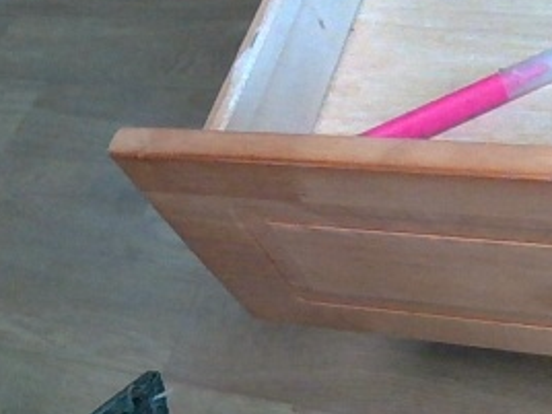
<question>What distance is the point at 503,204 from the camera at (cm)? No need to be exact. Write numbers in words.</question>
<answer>Twenty-six centimetres</answer>
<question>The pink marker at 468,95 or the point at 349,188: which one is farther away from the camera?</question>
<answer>The pink marker at 468,95</answer>
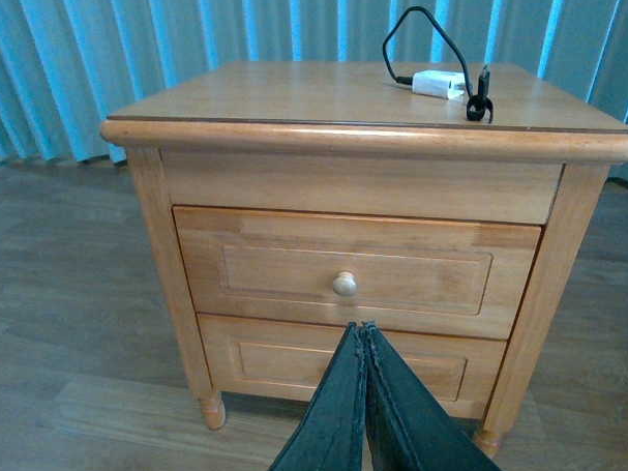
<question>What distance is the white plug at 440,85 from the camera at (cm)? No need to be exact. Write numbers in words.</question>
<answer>Forty-three centimetres</answer>
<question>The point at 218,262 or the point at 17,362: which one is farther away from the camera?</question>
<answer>The point at 17,362</answer>
